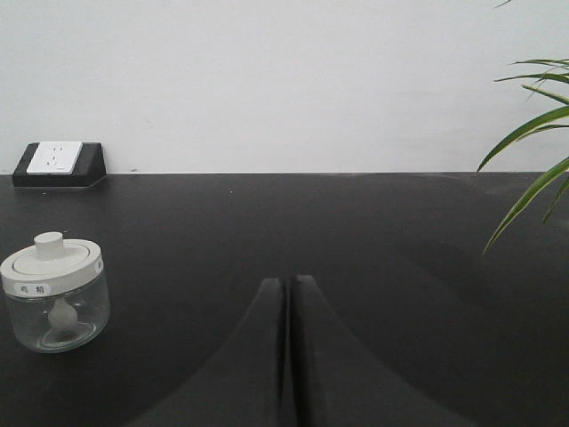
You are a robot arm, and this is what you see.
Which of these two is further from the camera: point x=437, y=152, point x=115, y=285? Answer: point x=437, y=152
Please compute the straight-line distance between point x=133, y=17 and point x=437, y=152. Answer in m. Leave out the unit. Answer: 0.659
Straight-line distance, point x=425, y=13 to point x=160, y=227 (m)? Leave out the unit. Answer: 0.615
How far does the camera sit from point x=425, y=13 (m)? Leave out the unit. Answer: 0.826
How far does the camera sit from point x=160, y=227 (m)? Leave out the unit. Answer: 0.670
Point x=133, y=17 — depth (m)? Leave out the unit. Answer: 0.835
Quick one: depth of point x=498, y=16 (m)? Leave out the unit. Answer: 0.827
